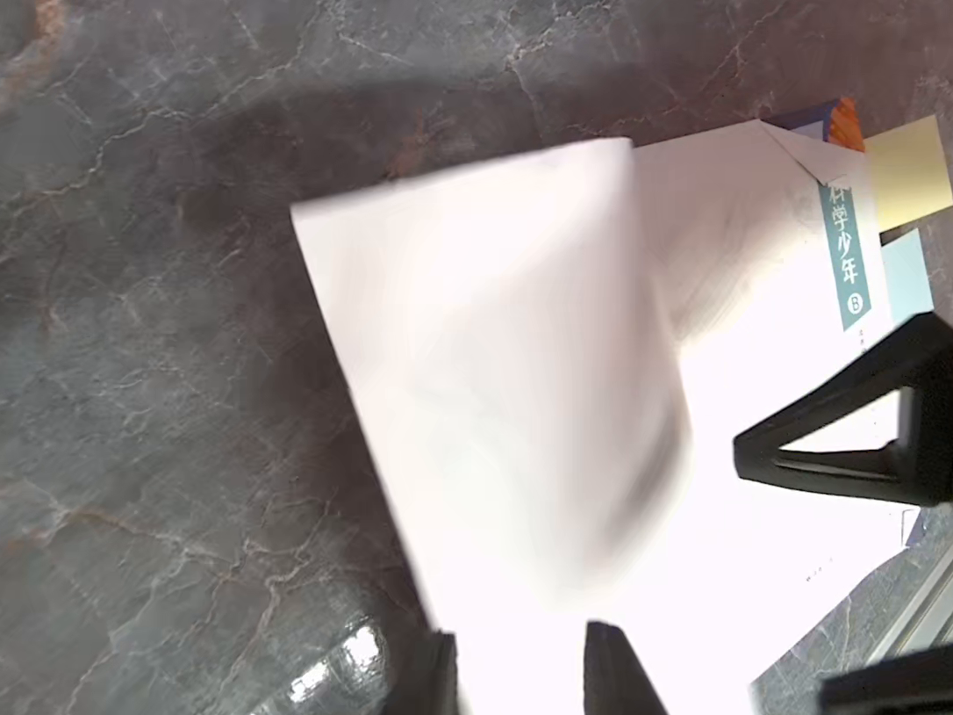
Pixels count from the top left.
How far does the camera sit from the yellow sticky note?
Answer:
35.1 cm.
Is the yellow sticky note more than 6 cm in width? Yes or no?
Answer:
No.
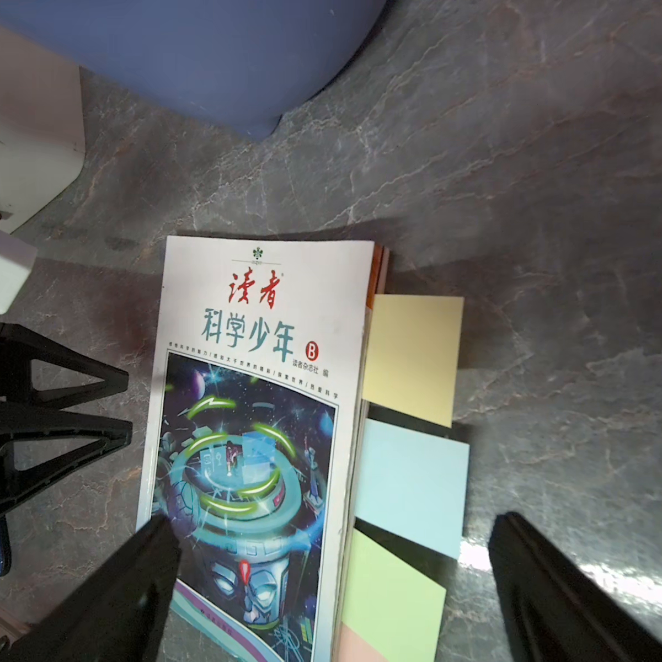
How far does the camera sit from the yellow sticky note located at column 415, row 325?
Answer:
19.5 cm.
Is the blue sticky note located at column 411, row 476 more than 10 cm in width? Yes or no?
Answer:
No.
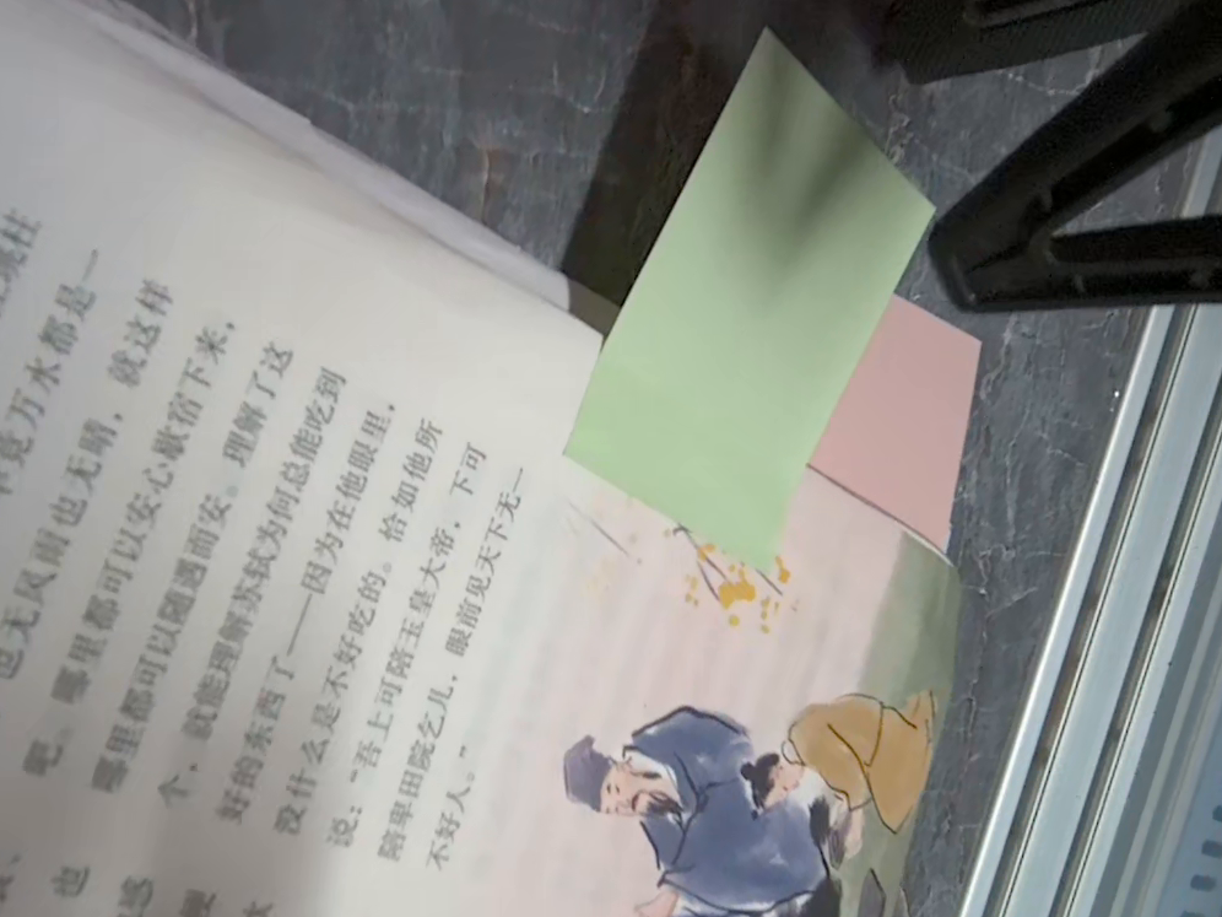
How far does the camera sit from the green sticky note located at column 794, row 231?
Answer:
16.1 cm.
